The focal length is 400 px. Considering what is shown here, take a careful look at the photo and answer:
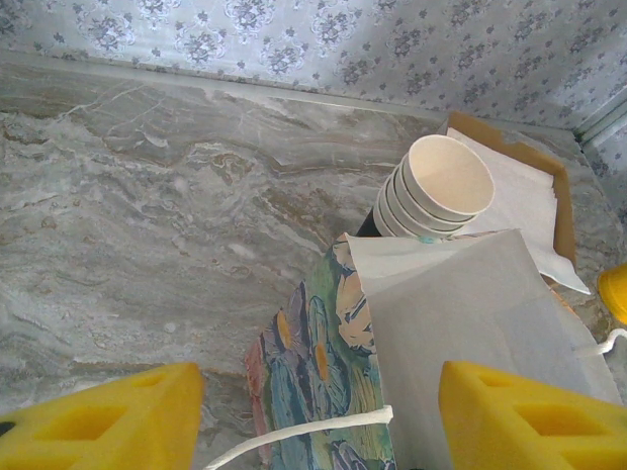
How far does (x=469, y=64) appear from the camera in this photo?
63.5 centimetres

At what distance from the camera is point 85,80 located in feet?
1.652

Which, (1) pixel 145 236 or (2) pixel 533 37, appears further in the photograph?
(2) pixel 533 37

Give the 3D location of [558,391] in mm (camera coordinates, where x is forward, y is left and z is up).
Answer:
(73, -46, -29)

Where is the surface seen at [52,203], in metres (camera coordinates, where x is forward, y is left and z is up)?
(0.417, 0.277, 0.033)

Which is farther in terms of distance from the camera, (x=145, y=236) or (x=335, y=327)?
(x=145, y=236)

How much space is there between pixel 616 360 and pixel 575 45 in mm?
487

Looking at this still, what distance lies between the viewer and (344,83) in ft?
2.081

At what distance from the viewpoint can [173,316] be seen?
0.400 meters

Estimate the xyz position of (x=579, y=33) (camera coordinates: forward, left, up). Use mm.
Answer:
(612, -416, 314)

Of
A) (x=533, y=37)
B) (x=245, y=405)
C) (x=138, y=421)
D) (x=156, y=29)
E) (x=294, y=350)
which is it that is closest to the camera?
(x=138, y=421)

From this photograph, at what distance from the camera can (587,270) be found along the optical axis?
0.614 meters

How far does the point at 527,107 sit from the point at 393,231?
0.537 metres

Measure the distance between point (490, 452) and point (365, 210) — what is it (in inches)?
18.83

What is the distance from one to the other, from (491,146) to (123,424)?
0.675 metres

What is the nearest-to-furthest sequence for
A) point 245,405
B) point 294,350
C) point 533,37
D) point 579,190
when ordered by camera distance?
point 294,350 < point 245,405 < point 533,37 < point 579,190

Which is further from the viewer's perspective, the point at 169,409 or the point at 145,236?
the point at 145,236

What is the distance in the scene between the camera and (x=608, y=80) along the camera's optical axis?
713 millimetres

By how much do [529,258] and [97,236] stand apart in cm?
40.0

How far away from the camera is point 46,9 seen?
1.544 ft

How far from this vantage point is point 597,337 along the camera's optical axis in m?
0.555

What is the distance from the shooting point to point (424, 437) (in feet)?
1.053

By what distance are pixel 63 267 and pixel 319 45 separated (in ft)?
1.427
